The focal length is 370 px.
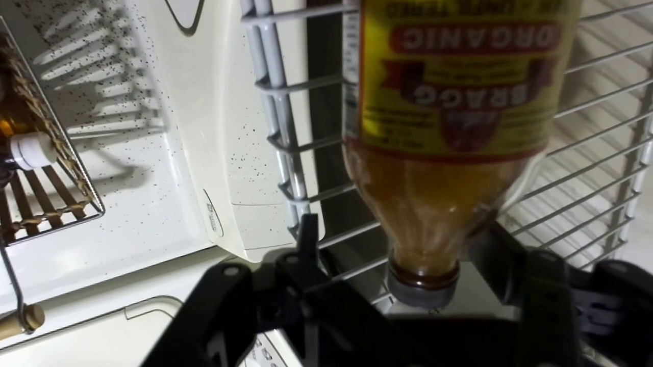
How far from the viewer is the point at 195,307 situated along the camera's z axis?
0.317ft

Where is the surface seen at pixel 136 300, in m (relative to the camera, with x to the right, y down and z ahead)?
(-0.247, 0.147, 0.481)

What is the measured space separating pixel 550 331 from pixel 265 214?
1.213ft

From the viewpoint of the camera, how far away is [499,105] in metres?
0.10

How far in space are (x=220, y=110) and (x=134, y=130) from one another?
12.0cm

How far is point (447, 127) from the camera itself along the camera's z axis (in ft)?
0.34

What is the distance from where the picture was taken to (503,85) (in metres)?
0.10

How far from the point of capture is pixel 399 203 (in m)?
0.12

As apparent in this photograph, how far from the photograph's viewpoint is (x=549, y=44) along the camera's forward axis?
9.5cm

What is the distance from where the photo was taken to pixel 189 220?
0.47m

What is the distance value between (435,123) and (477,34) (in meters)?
0.02

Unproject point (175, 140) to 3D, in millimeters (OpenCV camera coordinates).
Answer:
(-175, -52, 424)

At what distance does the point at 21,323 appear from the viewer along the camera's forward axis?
0.29m

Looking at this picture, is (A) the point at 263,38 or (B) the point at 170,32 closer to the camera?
(A) the point at 263,38

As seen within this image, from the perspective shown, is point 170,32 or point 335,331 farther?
point 170,32

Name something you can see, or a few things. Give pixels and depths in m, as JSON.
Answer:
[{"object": "white console", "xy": [245, 168], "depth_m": 0.397}]

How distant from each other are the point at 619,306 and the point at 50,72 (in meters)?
0.45

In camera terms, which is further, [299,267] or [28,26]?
[28,26]
